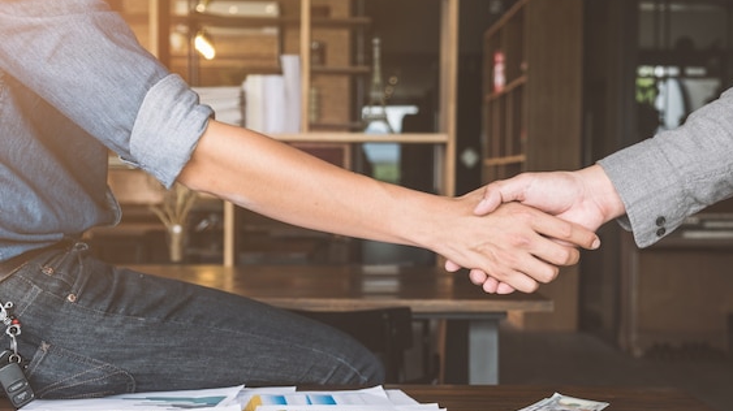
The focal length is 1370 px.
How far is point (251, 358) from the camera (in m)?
2.185
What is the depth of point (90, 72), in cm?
187.0
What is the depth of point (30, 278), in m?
2.013
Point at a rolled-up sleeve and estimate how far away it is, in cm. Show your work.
Position in the image: (167, 129)
Endpoints: (154, 174), (181, 79)
Span in the image = sqrt((181 - 154)^2 + (174 - 79)^2) = 99 px
Actual span: about 13.6 cm
Depth = focal length * actual span / span in the image = 1370 * 13.6 / 99 = 188.2 cm
